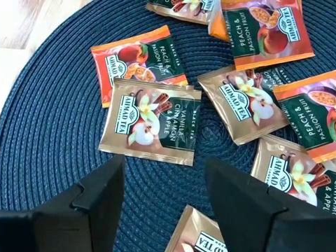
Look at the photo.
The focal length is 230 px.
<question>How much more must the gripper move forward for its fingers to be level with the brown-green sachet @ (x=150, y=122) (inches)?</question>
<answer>Close to 3 in.</answer>
